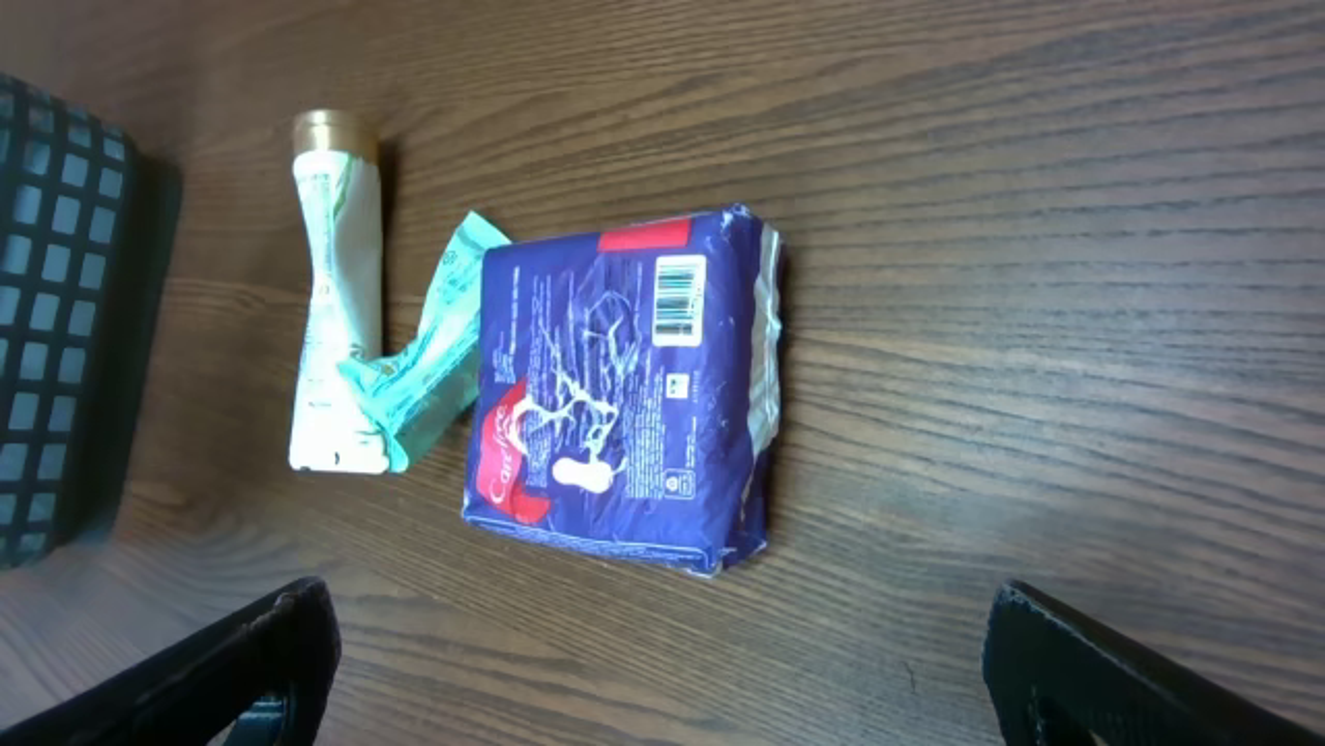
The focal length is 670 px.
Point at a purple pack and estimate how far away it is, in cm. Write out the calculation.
Location: (628, 411)
Endpoints: (613, 555), (640, 225)
Size in pixels = √((640 − 613)² + (555 − 225)²) = 331 px
True size ≈ 12.2 cm
Distance = focal length × true size / size in pixels = 670 × 12.2 / 331 = 24.7 cm
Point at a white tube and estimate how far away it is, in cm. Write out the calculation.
Location: (338, 444)
Endpoints: (338, 112), (338, 471)
Size in pixels = 471 − 112 = 359 px
True size ≈ 20.9 cm
Distance = focal length × true size / size in pixels = 670 × 20.9 / 359 = 39.0 cm
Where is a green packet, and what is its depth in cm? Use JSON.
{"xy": [410, 386], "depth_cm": 33.0}
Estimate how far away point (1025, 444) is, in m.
0.23
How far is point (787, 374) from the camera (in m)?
0.28
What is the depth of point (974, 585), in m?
0.24
